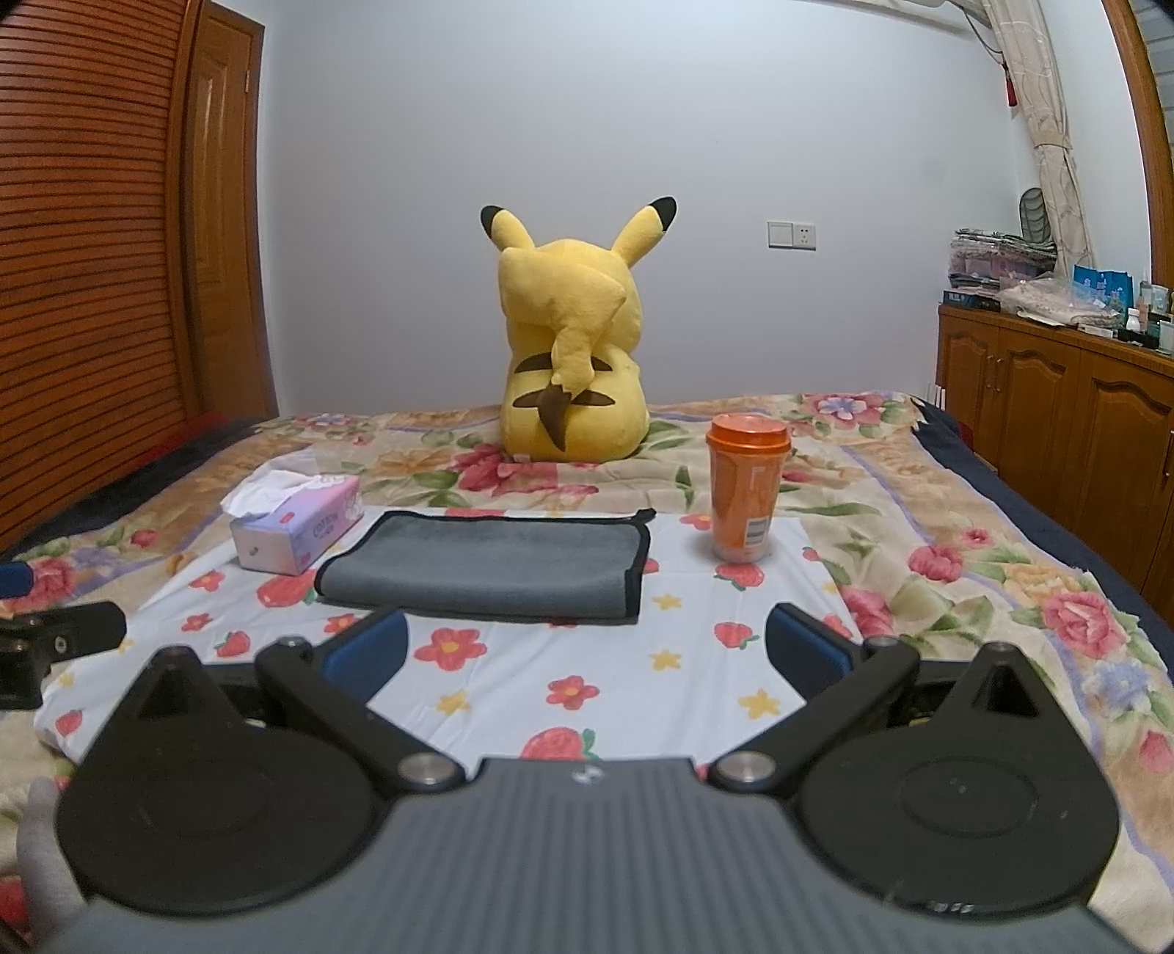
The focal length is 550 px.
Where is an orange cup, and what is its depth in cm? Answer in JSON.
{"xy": [748, 445], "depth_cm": 47.7}
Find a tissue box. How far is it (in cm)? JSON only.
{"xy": [283, 541], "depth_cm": 49.3}
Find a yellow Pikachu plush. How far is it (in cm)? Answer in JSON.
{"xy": [572, 402], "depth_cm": 81.2}
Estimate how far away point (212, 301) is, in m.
1.494
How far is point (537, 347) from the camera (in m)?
0.839
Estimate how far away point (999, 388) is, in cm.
131.2
